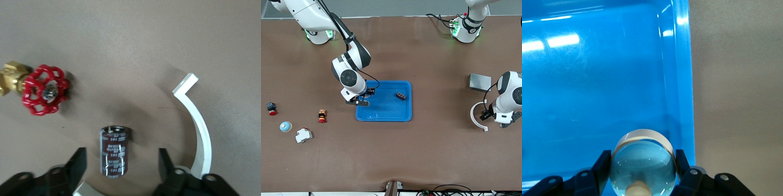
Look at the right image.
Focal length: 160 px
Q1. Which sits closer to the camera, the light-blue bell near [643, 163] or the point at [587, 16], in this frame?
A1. The light-blue bell near [643, 163]

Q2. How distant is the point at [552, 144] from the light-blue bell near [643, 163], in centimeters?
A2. About 15 centimeters

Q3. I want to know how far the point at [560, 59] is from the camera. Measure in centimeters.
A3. About 17 centimeters

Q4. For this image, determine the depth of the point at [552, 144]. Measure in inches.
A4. About 8 inches

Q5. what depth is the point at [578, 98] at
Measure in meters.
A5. About 0.18 meters

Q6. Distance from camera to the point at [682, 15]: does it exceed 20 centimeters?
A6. No

